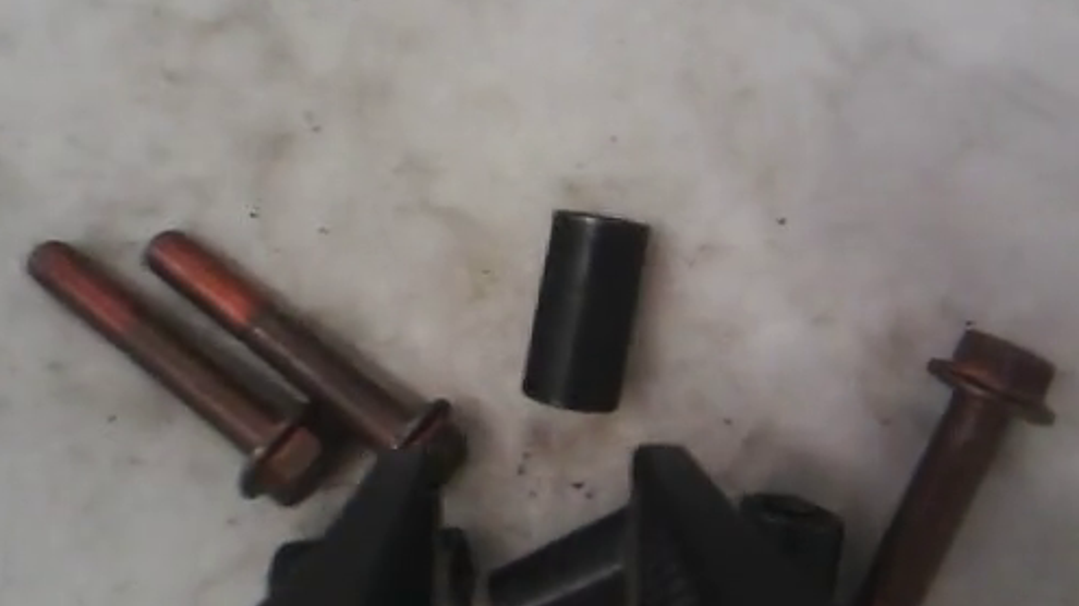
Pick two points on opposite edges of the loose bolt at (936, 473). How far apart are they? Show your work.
True size: about 4.8 cm
Endpoints: (861, 585), (1021, 348)
Size in pixels = sqrt((1021 - 861)^2 + (585 - 348)^2) = 286 px
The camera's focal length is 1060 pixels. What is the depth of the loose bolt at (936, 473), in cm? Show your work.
Depth = focal length * true size / size in pixels = 1060 * 4.8 / 286 = 17.8 cm
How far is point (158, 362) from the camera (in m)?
0.20
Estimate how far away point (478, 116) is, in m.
0.20
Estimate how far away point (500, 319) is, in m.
0.20
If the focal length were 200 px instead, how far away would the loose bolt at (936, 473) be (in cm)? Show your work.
Depth = focal length * true size / size in pixels = 200 * 4.8 / 286 = 3.4 cm
